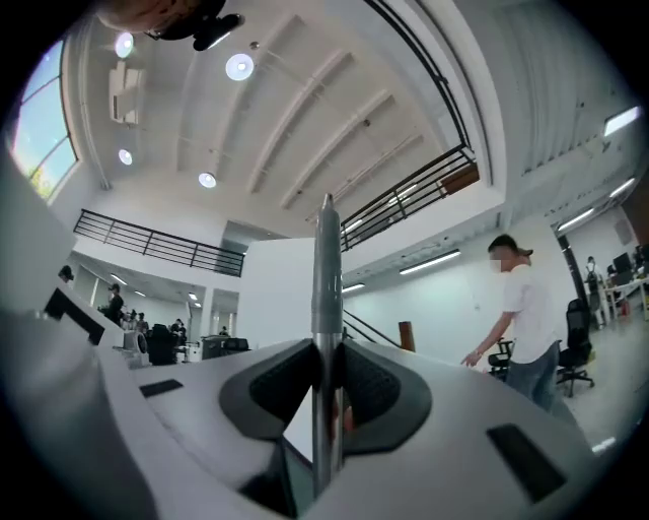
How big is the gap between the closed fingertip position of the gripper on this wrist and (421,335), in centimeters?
349.7

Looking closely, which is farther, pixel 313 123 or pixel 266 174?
pixel 266 174

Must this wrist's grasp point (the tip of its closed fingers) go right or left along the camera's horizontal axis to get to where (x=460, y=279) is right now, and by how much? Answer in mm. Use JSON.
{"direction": "right", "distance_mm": 2513}

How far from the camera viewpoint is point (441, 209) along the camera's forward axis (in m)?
1.830

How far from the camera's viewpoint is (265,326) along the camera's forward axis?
1.904 meters

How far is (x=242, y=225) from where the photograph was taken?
17.263 ft

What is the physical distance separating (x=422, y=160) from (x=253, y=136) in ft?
17.776

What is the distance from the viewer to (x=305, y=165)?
4.652 metres

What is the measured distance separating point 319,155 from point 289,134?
112.5 centimetres

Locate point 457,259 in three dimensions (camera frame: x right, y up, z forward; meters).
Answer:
(2.511, 0.049, 2.428)

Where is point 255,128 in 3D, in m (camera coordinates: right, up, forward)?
(-2.084, 3.815, 3.283)

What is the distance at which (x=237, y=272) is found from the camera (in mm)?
4451

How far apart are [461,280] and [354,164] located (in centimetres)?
457.9

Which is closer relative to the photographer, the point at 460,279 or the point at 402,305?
the point at 460,279

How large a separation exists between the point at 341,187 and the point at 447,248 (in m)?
4.162

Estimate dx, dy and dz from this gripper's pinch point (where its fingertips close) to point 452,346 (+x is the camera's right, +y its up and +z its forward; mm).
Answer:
(2337, -1531, 2047)

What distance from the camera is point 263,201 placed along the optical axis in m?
5.748

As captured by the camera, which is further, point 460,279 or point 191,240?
point 191,240

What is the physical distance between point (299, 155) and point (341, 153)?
52.69 inches

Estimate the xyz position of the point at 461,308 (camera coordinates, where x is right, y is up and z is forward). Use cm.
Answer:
(247.5, -85.4, 221.9)

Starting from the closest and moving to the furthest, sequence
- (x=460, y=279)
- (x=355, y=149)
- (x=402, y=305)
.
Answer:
(x=460, y=279) < (x=402, y=305) < (x=355, y=149)

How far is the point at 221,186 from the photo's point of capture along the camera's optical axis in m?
4.737

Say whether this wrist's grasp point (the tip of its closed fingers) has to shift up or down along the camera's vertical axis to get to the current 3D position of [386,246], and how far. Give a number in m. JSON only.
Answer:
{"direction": "up", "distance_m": 0.316}

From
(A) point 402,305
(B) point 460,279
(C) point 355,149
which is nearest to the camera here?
(B) point 460,279

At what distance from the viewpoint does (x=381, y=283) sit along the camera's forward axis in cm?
357.1

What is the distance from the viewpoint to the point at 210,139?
10.027 feet

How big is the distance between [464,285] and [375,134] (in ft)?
14.817
